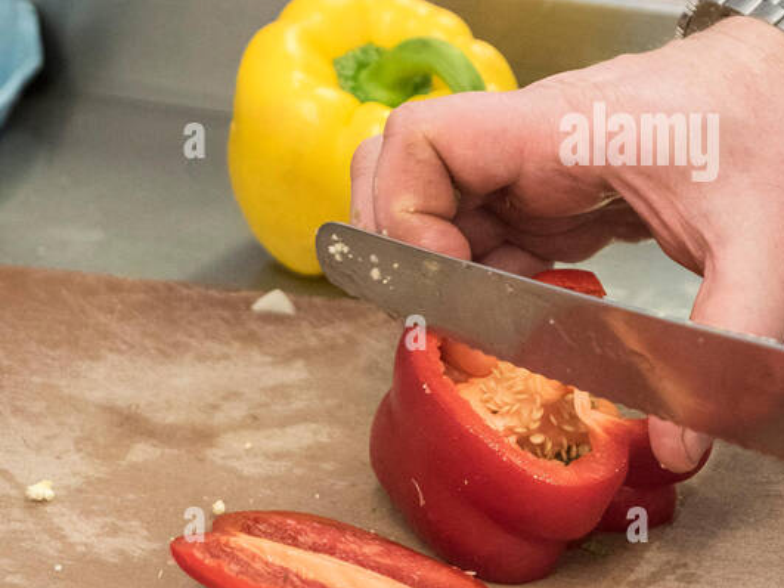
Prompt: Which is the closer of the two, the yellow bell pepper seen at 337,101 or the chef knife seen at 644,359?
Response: The chef knife is in front.

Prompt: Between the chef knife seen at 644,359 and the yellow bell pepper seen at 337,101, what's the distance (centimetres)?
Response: roughly 24.2 cm

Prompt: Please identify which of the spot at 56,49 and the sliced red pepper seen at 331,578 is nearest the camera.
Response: The sliced red pepper seen at 331,578, I think.

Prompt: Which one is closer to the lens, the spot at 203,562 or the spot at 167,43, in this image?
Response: Pretty sure it's the spot at 203,562.

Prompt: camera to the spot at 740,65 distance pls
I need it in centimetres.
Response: Somewhere near 110.8 cm.

